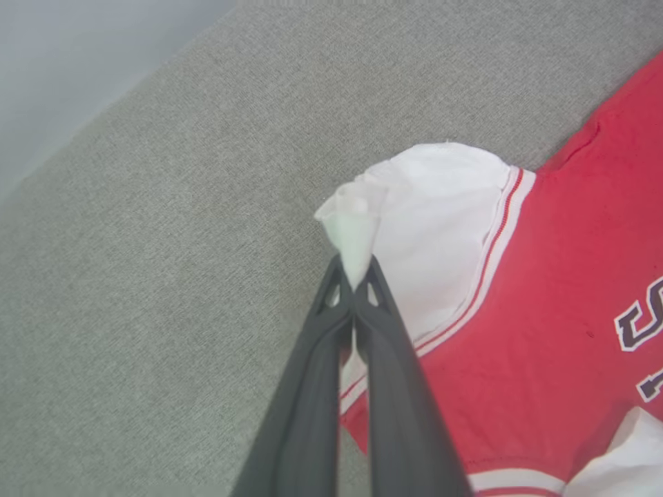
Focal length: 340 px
The camera sees the point at <282, 144> at a depth of 22.0 centimetres.
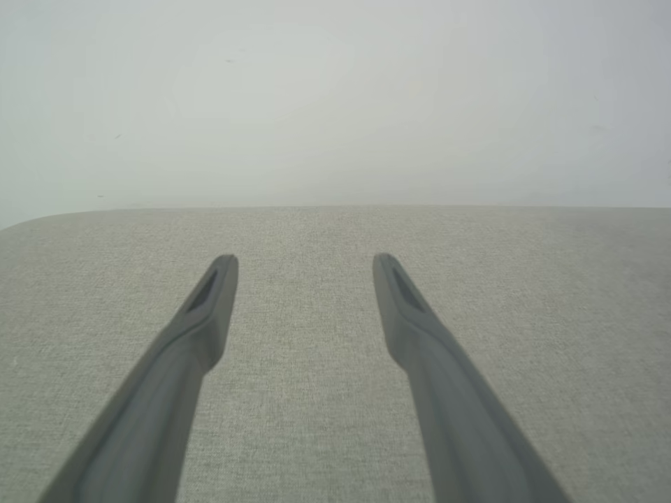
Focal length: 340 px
The camera sees the point at <231, 93> at a depth of 55.0 centimetres.
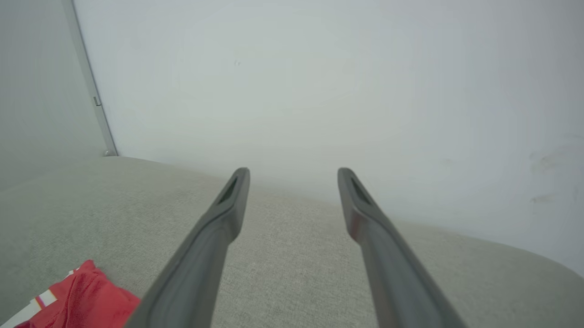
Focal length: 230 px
The camera sees the point at <74, 300> at a depth of 21.9 centimetres.
